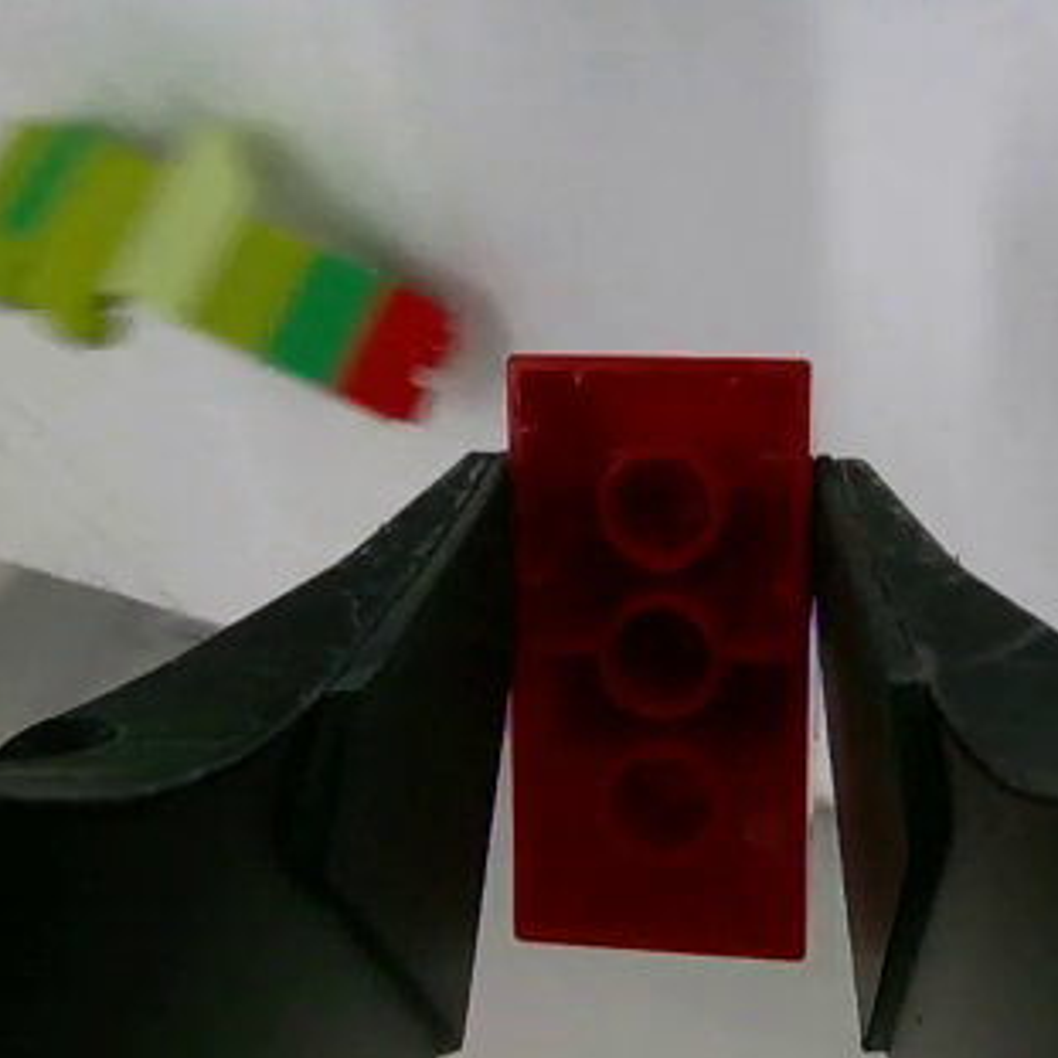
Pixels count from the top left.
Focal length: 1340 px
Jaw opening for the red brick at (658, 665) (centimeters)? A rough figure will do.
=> 3 centimeters
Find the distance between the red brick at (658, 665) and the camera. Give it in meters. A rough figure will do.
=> 0.13 meters
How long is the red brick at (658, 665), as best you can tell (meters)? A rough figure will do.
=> 0.06 meters
